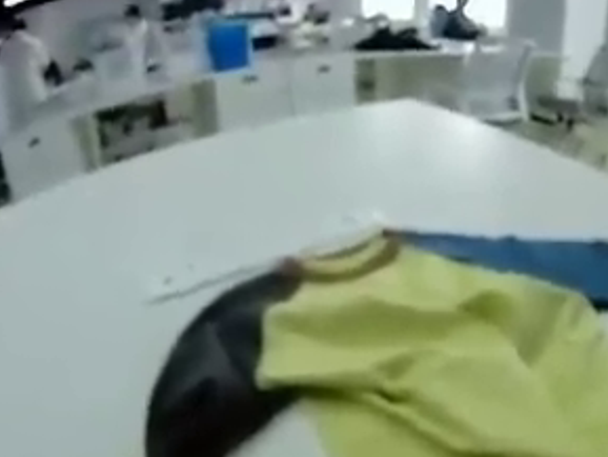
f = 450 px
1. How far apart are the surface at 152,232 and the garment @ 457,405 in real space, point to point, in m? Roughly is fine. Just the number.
0.5
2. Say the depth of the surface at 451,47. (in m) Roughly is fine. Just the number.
2.7
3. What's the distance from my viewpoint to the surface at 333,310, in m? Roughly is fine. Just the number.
0.4
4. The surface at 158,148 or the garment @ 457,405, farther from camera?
surface at 158,148
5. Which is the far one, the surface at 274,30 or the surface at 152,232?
surface at 274,30
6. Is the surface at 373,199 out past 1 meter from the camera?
No.
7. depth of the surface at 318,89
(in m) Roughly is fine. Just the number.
2.4
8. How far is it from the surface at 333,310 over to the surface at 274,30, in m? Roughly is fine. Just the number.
5.3
